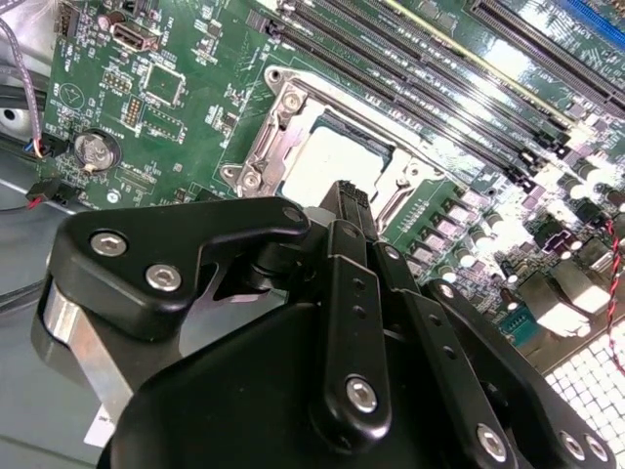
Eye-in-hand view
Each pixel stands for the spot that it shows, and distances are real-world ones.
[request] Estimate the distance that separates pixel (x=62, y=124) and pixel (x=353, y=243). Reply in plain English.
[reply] ~6.9 inches
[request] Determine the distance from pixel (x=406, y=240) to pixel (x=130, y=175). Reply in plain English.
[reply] Roughly 6.3 inches in a straight line.
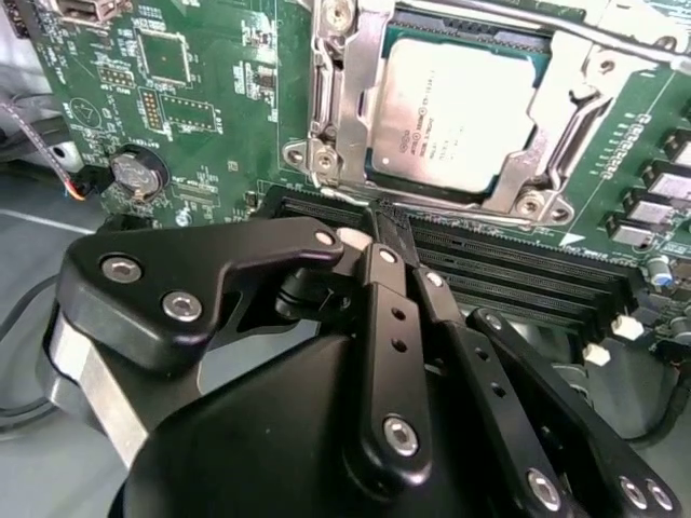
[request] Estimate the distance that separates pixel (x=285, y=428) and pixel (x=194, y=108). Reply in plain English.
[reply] ~4.9 inches
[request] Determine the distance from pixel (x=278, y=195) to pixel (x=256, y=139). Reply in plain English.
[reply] Roughly 0.9 inches in a straight line.
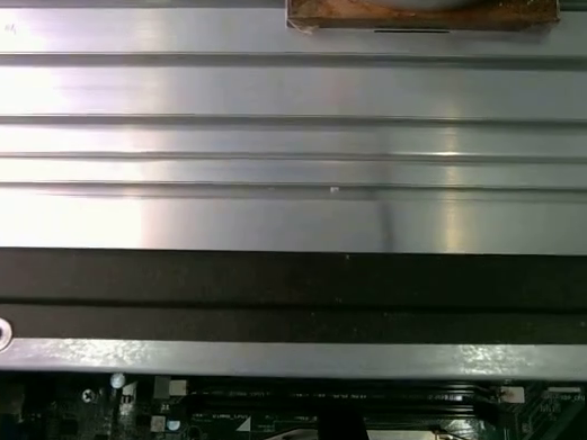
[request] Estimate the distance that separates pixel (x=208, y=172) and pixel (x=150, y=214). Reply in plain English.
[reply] ~1.6 inches
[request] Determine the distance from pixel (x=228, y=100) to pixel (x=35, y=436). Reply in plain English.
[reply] Roughly 7.7 inches in a straight line.
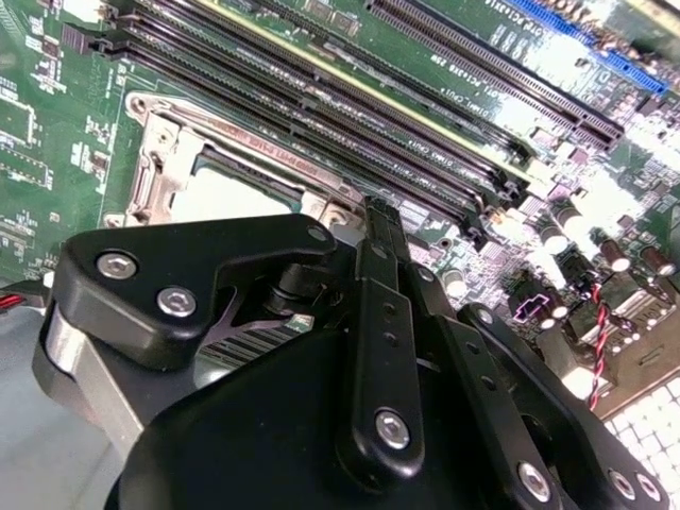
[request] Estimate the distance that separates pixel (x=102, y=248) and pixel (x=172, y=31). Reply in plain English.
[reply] ~3.5 inches
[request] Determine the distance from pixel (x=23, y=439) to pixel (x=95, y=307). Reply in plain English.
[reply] Roughly 5.6 inches in a straight line.
